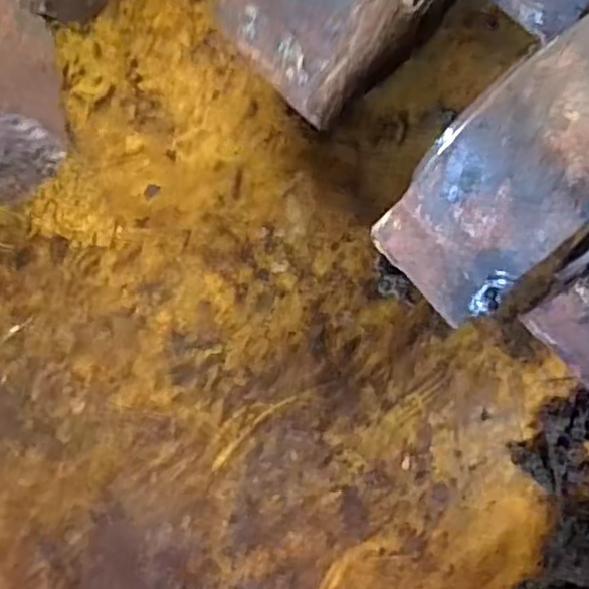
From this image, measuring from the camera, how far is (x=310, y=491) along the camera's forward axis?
58.8 centimetres

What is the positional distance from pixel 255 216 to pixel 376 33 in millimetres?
189

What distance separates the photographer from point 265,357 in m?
0.607

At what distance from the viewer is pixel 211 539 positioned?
0.592m

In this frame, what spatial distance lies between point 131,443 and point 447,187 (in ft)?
1.148

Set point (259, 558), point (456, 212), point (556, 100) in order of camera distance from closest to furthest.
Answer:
point (556, 100)
point (456, 212)
point (259, 558)

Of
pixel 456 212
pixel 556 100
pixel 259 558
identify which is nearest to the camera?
pixel 556 100

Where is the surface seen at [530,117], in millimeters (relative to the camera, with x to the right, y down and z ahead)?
(133, -99, 397)

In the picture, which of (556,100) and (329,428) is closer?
(556,100)

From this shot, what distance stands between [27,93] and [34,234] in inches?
7.25

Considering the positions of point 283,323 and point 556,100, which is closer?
point 556,100

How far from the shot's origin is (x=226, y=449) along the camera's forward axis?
0.601 metres

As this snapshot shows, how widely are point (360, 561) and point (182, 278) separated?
0.923ft

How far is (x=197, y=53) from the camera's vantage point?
0.642 metres

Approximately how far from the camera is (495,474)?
582 mm

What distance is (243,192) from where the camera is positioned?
62.7 centimetres

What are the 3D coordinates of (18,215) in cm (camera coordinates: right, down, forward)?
(-24.5, -7.0, 63.9)

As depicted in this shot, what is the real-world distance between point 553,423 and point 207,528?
298 mm

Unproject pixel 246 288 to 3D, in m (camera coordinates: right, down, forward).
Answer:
(-0.041, -0.004, 0.617)

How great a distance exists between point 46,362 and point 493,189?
0.410 metres

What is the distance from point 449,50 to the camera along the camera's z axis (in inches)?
24.61

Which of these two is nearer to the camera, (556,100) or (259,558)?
(556,100)

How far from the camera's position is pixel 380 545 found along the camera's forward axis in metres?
0.582
